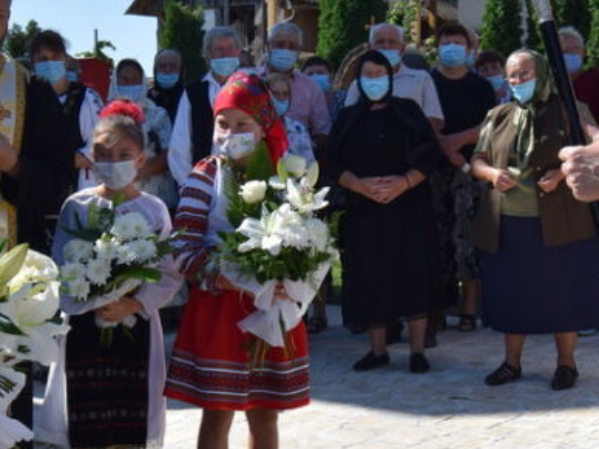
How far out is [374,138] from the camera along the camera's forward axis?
33.6ft

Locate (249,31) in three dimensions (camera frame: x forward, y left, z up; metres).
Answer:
(43.40, 1.50, 5.80)

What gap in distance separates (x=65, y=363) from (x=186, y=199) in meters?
0.91

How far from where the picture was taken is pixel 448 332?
1174 centimetres

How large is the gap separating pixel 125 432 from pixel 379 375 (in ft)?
13.0

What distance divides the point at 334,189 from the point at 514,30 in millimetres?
13280

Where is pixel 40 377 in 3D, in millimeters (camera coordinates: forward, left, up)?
(10302, 1842, -1092)

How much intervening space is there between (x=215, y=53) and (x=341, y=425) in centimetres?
390

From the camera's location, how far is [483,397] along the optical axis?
30.3 feet

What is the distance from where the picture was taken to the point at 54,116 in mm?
6147

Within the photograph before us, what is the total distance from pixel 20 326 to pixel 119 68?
10.6 m

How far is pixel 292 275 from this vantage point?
604cm

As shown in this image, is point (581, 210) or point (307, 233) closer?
point (307, 233)

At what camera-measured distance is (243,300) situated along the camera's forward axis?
20.5 ft

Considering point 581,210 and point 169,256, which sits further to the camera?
point 581,210

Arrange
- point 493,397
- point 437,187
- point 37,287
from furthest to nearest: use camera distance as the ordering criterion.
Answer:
point 437,187
point 493,397
point 37,287

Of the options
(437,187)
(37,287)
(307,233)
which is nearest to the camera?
(37,287)

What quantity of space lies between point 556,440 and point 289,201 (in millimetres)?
2715

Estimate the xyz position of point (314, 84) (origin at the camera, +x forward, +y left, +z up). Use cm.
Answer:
(1190, -12, 116)

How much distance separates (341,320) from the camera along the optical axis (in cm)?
1253

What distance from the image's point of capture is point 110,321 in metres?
6.27

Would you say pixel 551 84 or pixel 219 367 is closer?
pixel 219 367

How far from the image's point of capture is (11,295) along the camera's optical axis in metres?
3.82
